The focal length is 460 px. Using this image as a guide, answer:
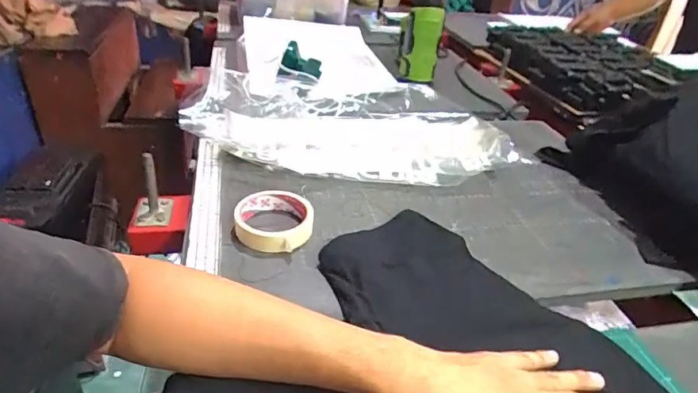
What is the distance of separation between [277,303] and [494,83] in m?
1.010

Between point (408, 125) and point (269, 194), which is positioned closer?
point (269, 194)

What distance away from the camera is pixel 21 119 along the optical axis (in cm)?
146.1

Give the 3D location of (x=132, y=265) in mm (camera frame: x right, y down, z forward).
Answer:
(-183, 58, 387)

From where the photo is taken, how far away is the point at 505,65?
3.801 feet

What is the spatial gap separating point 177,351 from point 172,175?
4.639 ft

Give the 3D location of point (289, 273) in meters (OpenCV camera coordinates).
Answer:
(-0.065, 0.083, 0.493)

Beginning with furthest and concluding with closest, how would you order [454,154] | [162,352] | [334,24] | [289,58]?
[334,24], [289,58], [454,154], [162,352]

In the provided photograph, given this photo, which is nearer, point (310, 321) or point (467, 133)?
point (310, 321)

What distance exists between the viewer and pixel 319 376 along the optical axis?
346 millimetres

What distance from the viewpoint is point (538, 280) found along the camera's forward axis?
51.5cm

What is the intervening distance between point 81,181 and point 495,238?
1.509m

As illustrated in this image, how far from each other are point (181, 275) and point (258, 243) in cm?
12.9

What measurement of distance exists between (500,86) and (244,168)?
0.771 meters

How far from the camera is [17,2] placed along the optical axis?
4.970ft

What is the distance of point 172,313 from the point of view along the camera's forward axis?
1.185 ft

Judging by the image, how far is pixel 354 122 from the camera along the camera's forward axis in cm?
72.3

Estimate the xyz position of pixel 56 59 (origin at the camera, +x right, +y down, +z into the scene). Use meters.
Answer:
(-0.922, -0.434, 1.443)

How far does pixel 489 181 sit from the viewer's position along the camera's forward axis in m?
0.673

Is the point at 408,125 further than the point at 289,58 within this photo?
No

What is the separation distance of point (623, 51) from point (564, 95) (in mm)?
375

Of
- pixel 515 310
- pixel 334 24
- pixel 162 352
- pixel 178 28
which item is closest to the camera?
pixel 162 352

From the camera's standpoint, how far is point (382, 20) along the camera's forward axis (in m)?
1.588
